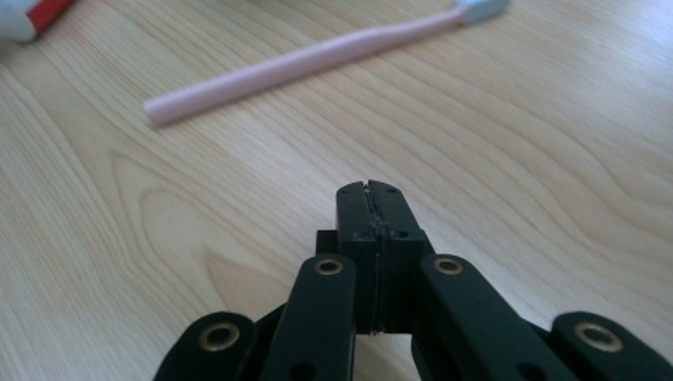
How far back from the lens is the spot at pixel (254,224) in cm? A rough figure will do.
=> I'd say 14 centimetres.
Is the spot at pixel (57,78) more remote from the camera than the spot at pixel (518,135)?
=> Yes
depth of the spot at pixel (427,304)
[cm] A rough figure will do.
=> About 7 centimetres from the camera.
Estimate the camera's range to the spot at pixel (540,161). [cm] A rough figure will do.
=> 14 centimetres or so.
Can you estimate how far the spot at pixel (518,135) is from the spot at pixel (57,78) in cm? A rough figure will do.
=> Straight line: 23 centimetres.
Compute the depth of the spot at pixel (649,242) in camera coordinates. [cm] A rough figure will do.
=> It's about 12 centimetres away.
